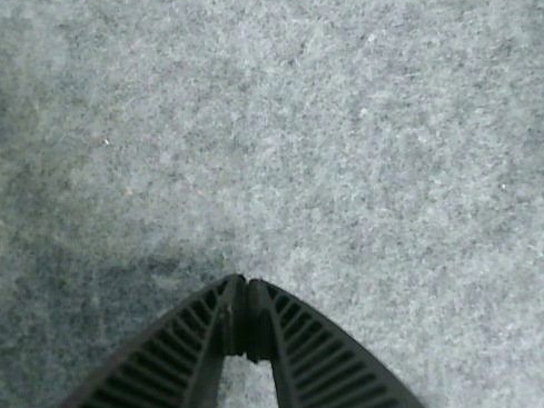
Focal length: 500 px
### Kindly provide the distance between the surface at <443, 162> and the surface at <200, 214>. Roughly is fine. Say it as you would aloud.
Seven centimetres

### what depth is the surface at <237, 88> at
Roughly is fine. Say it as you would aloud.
Fifteen centimetres

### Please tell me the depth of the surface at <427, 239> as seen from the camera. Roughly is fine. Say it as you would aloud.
Fourteen centimetres

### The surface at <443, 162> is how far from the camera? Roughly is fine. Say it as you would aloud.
Fifteen centimetres

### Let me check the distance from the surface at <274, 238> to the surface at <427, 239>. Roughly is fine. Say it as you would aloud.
Four centimetres

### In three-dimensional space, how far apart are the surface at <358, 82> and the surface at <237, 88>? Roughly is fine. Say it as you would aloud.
Four centimetres

